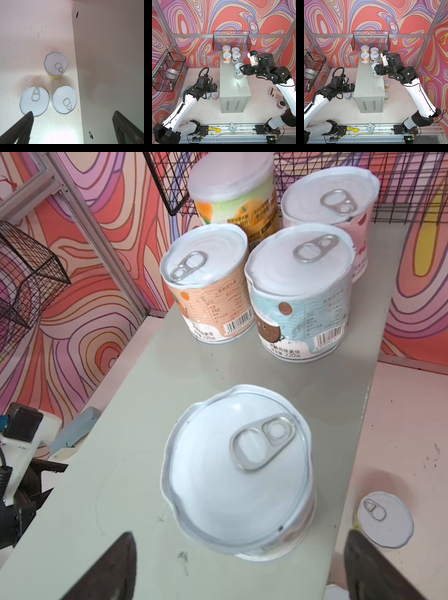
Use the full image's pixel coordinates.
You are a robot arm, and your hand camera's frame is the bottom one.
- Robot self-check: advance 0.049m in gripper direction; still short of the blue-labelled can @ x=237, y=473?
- no
